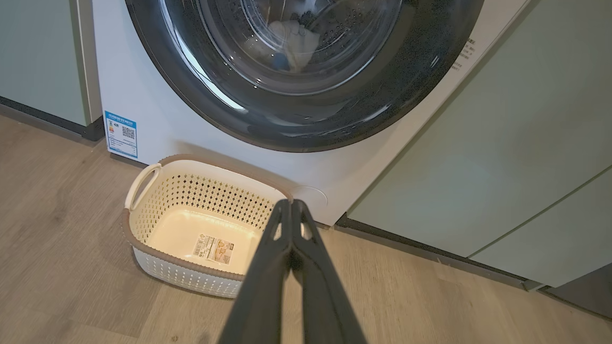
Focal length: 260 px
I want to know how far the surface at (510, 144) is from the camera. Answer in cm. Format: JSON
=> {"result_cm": 50.0}
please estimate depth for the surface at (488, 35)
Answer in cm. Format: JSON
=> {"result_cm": 37.4}
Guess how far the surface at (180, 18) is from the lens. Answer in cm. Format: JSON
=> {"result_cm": 37.6}
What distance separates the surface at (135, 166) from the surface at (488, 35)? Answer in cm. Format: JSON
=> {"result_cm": 76.2}
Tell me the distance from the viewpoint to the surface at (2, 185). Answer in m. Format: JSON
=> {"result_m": 0.480}
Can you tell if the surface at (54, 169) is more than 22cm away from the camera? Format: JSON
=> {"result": true}
